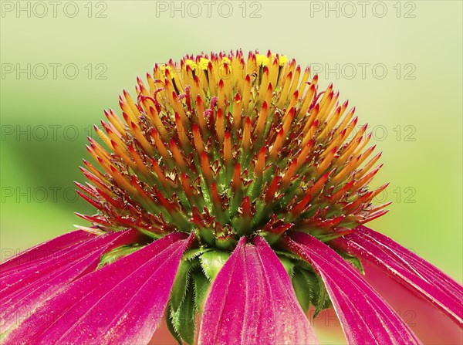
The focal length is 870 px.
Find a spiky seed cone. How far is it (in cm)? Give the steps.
Pixel: (232, 155)
Endpoints: (89, 150), (378, 155)
Span in pixels = √((378 - 89)² + (155 - 150)²) = 289 px
True span ≈ 3.3 cm
Distance = focal length · true span / span in pixels = 870 · 3.3 / 289 = 9.9 cm
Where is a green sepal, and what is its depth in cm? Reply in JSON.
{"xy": [181, 282], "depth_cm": 9.2}
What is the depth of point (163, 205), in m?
0.095
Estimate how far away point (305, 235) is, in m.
0.095
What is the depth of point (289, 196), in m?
0.097
